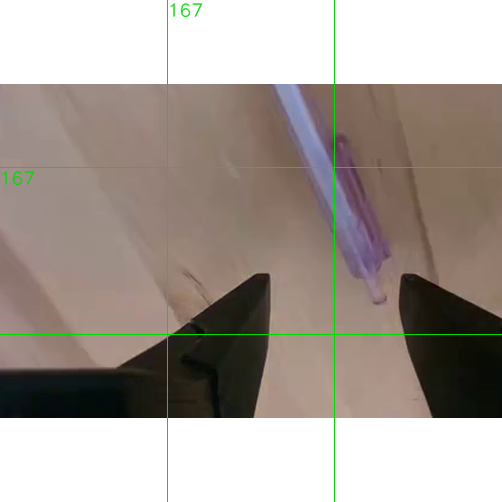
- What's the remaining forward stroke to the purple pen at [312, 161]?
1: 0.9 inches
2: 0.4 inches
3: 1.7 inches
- 2
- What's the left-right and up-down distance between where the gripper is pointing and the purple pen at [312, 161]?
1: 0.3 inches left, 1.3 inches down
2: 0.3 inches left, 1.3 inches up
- 2
